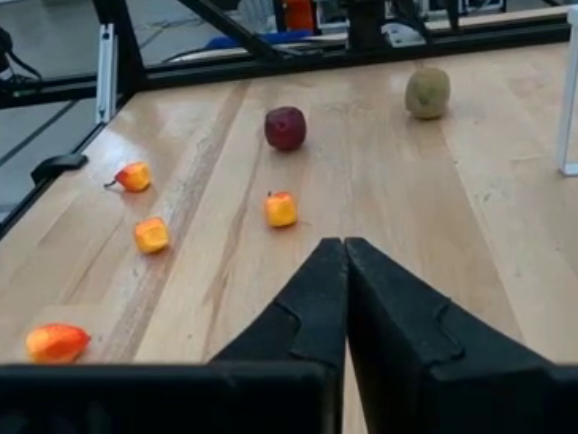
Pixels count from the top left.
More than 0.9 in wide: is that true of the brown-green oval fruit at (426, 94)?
yes
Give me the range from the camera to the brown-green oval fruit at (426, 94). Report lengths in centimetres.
53.7 cm
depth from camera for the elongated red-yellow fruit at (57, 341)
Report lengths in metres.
0.316 m
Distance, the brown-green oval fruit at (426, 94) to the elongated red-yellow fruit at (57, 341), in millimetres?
409 mm
